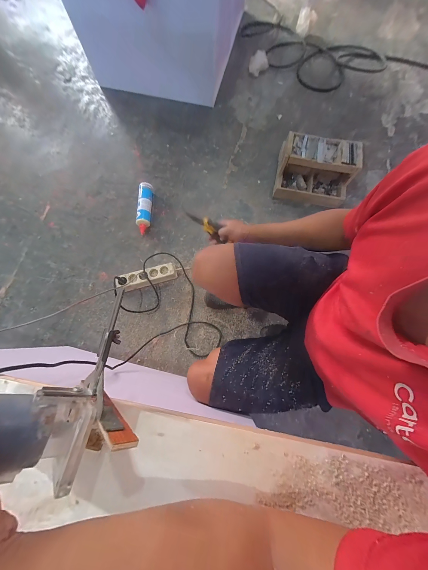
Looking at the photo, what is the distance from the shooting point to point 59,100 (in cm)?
118.9

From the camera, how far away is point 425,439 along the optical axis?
185mm

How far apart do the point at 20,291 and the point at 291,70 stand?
2.118 m

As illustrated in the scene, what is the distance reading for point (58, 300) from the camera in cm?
90.2

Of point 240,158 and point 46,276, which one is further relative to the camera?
point 240,158

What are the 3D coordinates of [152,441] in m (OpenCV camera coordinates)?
(-0.085, 0.217, 0.277)

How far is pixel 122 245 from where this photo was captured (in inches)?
38.92

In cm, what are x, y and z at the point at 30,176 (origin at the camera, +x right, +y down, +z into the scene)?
(-101.8, -60.2, 111.1)

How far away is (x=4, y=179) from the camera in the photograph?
1112 millimetres

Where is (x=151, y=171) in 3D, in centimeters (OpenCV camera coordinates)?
(-33.7, -61.4, 108.0)

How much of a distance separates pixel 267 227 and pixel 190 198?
61.4cm

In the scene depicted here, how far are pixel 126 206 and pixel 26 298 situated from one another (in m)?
0.621

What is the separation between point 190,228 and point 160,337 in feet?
1.766

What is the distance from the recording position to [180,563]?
0.171 m

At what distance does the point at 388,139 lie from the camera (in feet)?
3.848

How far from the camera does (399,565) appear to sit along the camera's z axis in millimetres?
144

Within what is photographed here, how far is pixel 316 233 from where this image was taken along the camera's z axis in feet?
1.719

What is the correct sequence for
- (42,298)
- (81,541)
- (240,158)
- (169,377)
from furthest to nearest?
(240,158) > (42,298) > (169,377) > (81,541)

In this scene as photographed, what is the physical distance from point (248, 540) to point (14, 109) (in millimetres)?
2198

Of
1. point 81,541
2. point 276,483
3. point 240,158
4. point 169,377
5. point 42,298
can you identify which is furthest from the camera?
point 240,158

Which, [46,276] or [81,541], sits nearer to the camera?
[81,541]

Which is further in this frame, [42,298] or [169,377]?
[42,298]

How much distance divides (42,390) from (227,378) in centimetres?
37.7
